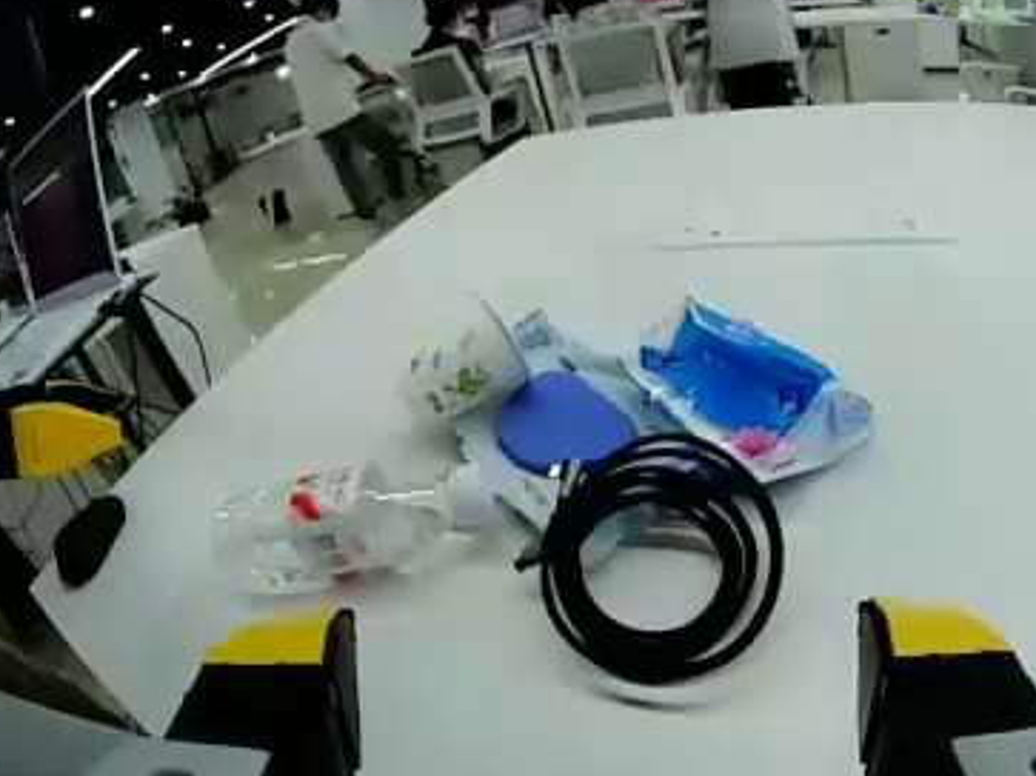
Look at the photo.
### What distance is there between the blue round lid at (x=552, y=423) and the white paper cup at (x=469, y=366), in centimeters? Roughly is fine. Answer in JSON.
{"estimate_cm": 6}

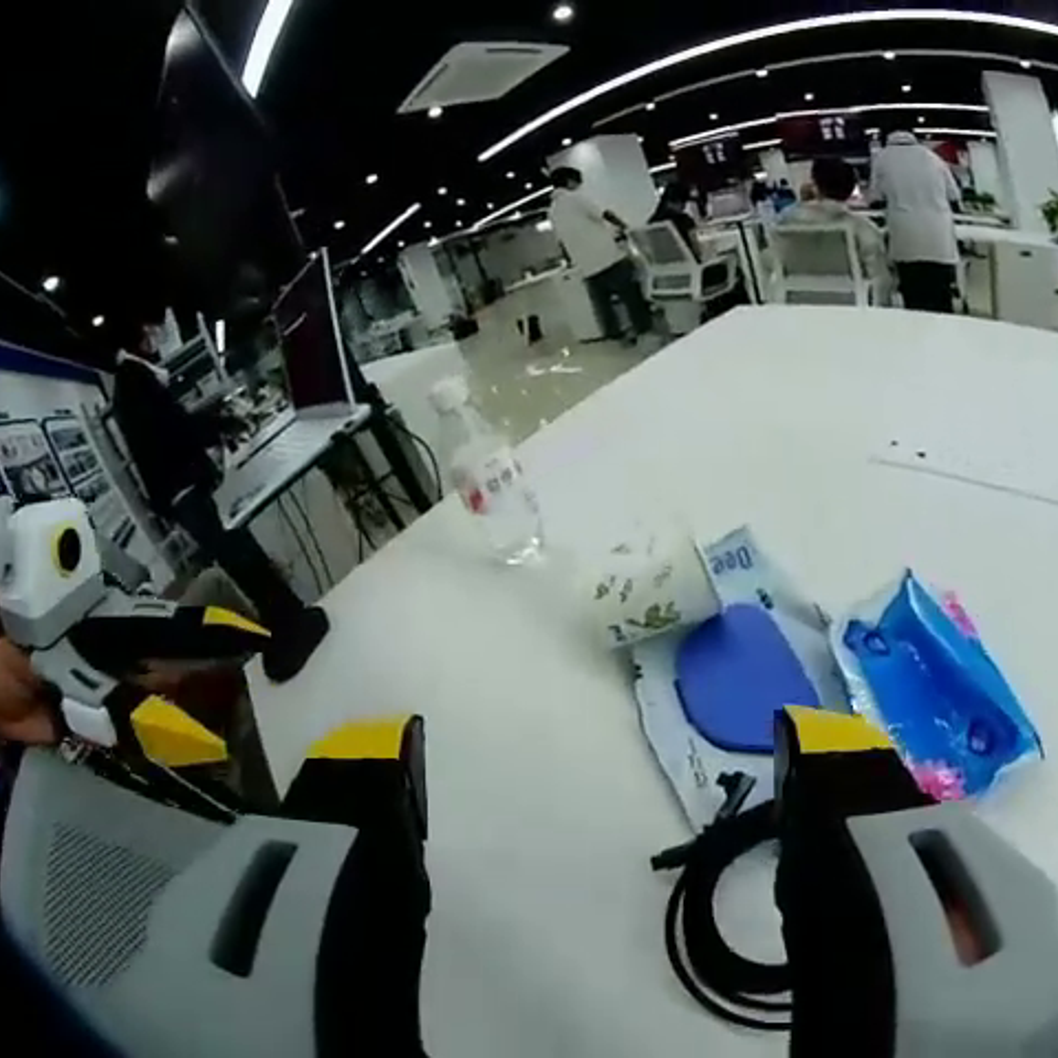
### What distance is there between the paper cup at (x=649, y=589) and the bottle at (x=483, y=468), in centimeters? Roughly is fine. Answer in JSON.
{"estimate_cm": 18}

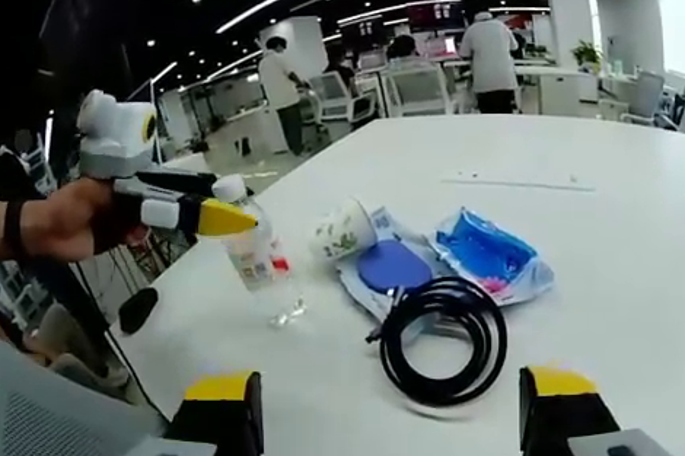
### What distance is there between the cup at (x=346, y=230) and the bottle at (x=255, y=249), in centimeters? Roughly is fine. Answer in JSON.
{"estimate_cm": 13}

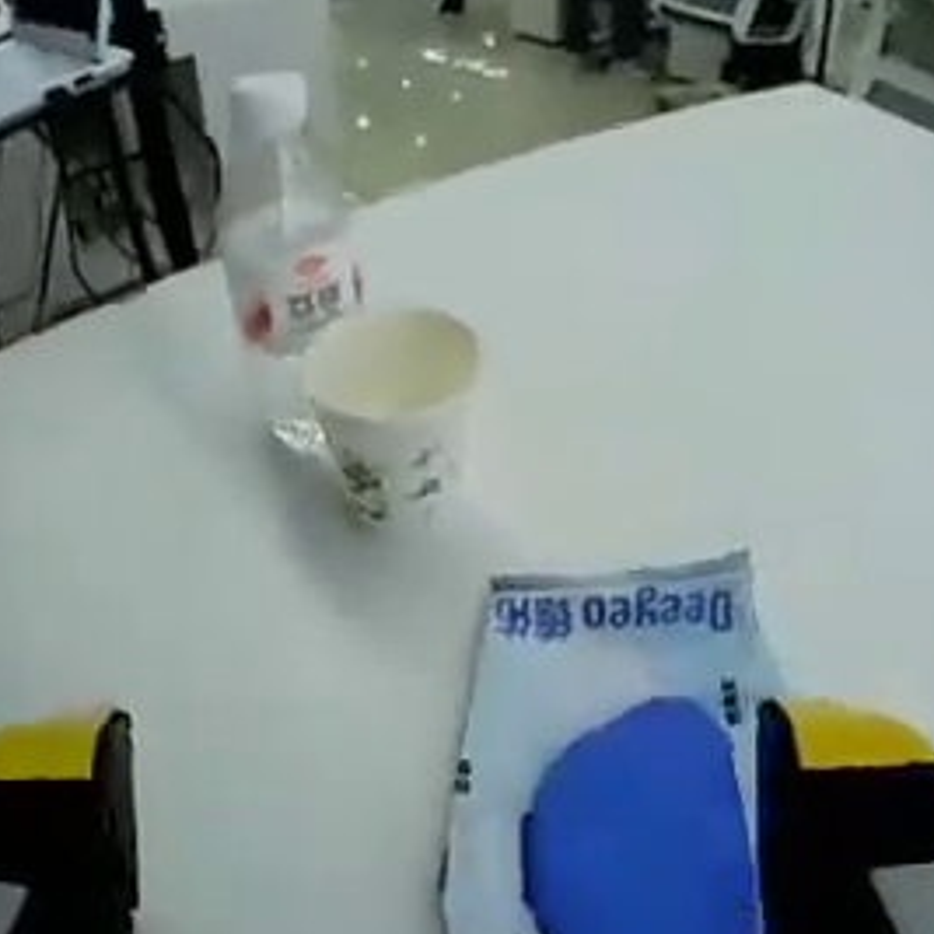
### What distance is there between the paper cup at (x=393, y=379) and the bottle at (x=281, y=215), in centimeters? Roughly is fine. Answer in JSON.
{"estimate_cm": 8}

